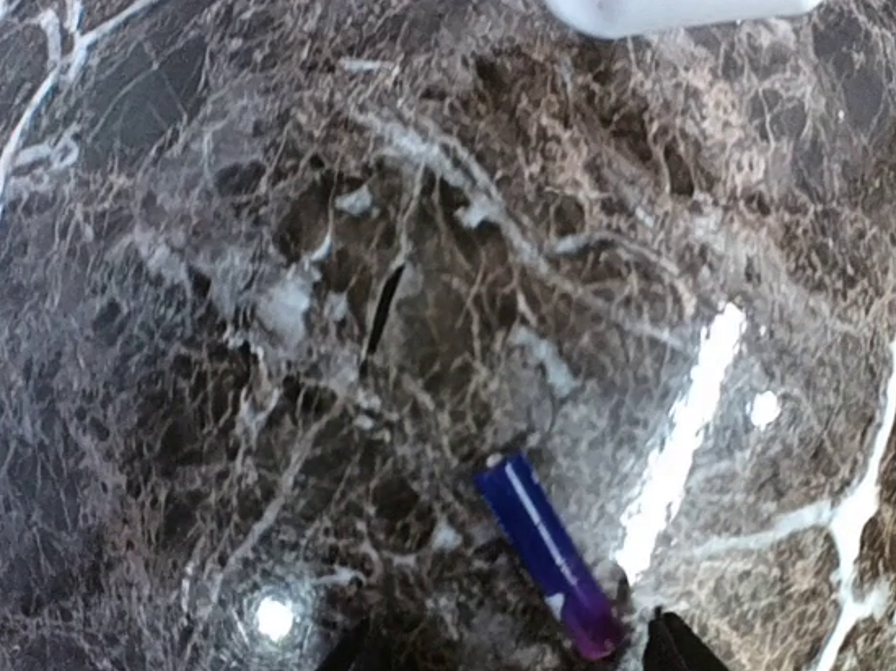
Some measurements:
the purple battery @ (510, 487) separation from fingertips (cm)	3
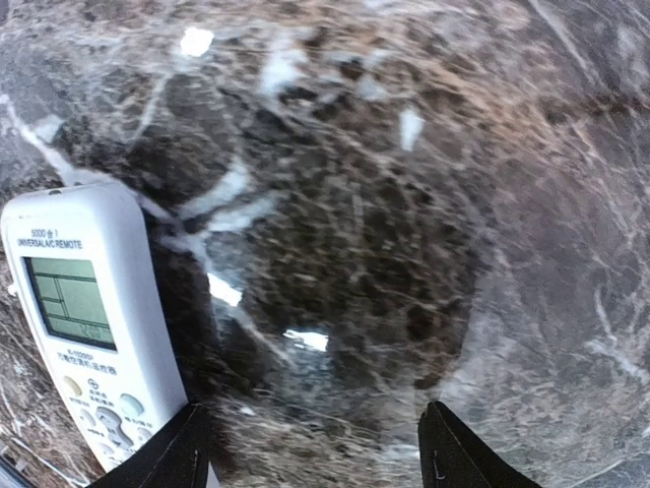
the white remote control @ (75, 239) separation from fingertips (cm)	8
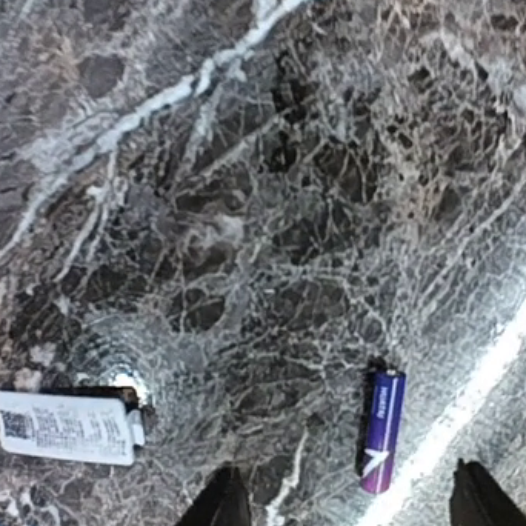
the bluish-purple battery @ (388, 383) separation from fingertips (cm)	7
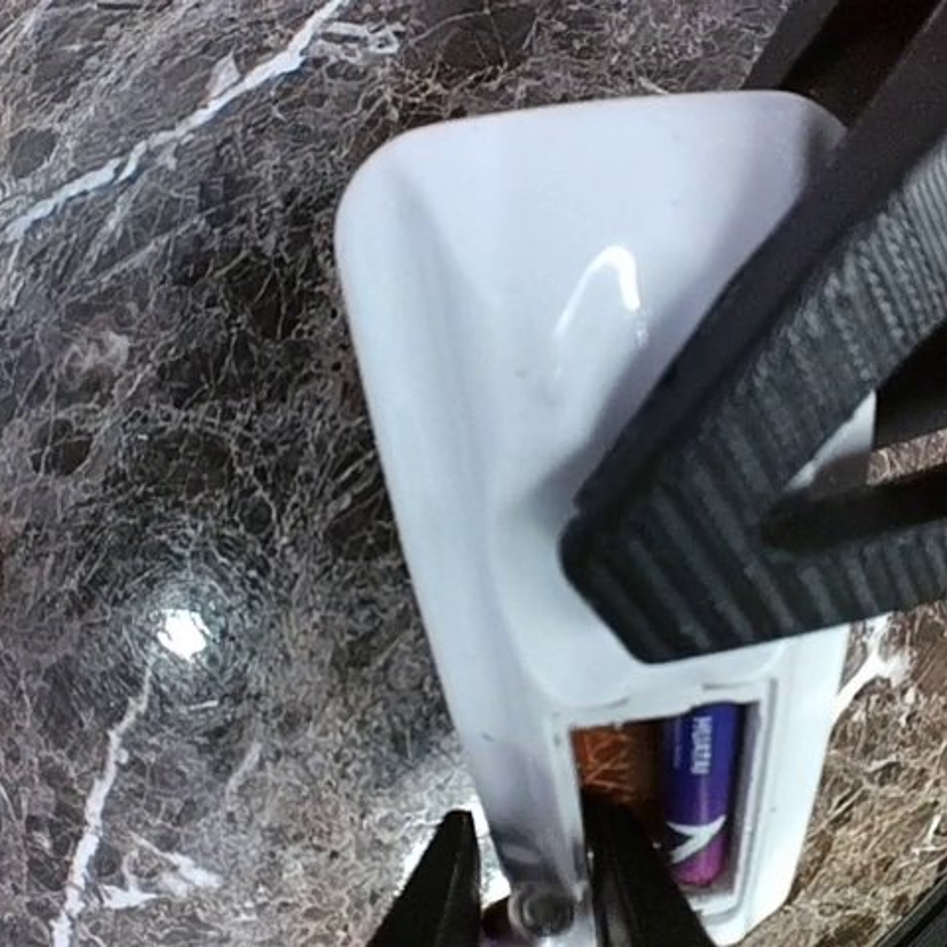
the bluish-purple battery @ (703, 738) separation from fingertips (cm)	4
